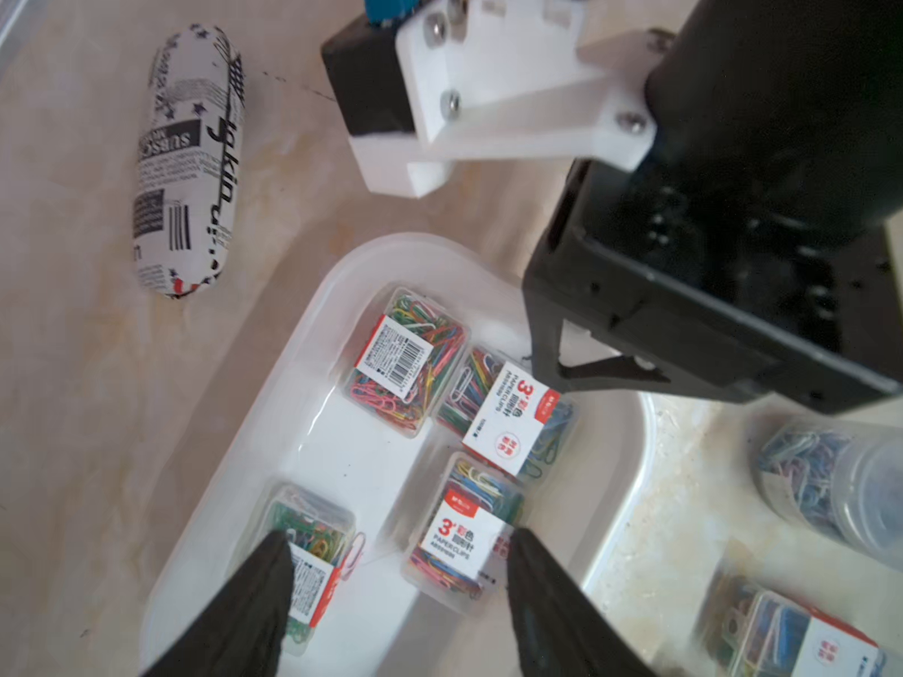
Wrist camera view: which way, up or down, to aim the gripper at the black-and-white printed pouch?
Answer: up
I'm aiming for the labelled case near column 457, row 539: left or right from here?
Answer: right
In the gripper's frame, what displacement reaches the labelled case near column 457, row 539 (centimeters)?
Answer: right: 3.2 / down: 9.1 / forward: 7.0
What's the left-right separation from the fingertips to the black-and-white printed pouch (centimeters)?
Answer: left: 11.7
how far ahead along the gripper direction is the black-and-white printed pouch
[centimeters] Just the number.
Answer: 17.1
